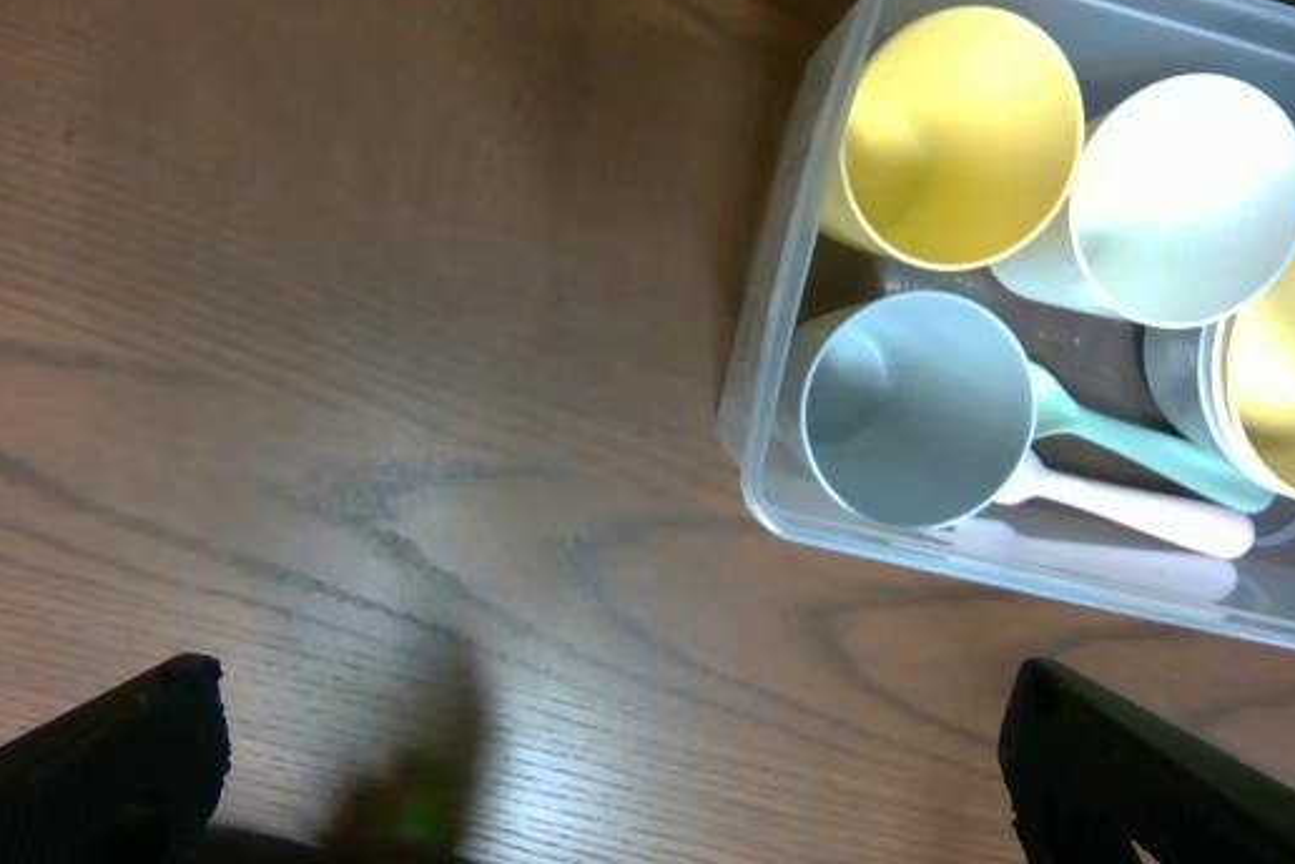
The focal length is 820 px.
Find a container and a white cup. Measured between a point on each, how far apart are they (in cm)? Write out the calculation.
Container: at (1145, 23), depth ≈ 24.6 cm
White cup: at (1175, 234), depth ≈ 26.8 cm
Gap in the image plane ≈ 6.4 cm
Depth gap = 26.8 − 24.6 = 2.2 cm
Total distance = √(gap in the image plane² + depth gap²) = √(6.4² + 2.2²) = 6.8 cm
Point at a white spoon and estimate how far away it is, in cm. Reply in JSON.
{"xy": [1190, 523], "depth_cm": 35.3}
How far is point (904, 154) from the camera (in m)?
0.319
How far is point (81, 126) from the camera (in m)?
0.305
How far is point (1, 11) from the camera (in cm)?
29.7
